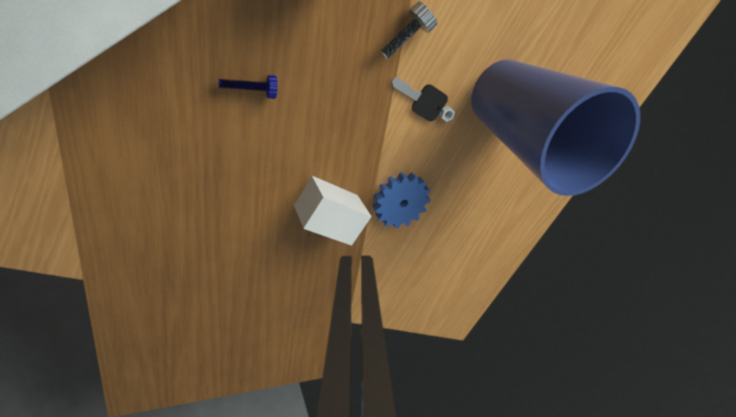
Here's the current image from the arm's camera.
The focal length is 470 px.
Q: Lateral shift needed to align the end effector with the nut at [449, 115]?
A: Roughly 7 centimeters to the right for the nut at [449, 115].
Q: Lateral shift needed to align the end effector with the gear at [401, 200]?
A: Roughly 3 centimeters to the right for the gear at [401, 200].
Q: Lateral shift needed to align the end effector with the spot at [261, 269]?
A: Roughly 8 centimeters to the left for the spot at [261, 269].
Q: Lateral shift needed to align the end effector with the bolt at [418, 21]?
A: Roughly 4 centimeters to the right for the bolt at [418, 21].
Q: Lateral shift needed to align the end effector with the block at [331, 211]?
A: Roughly 2 centimeters to the left for the block at [331, 211].
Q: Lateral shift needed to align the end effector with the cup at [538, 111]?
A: Roughly 11 centimeters to the right for the cup at [538, 111].
